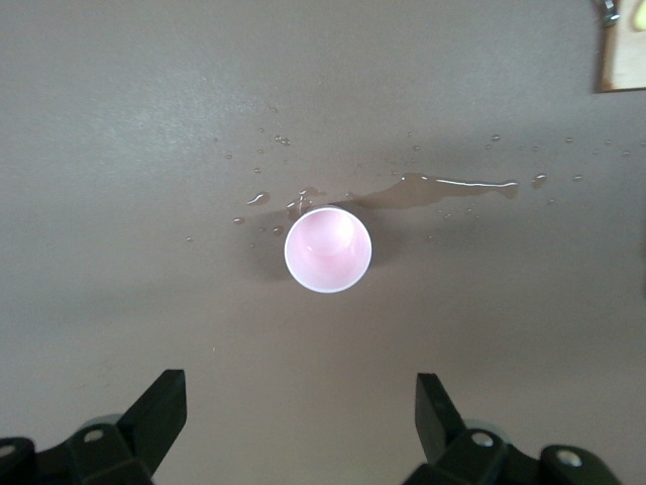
[request] To line up the gripper with the spill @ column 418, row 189, which way, right or left, should the spill be moved in the camera's view?
[reply] left
[request] For 'the gripper does not have the spill on its ___ side' to be inaccurate in the camera view, which word goes in the blank, right or left?
[reply] right
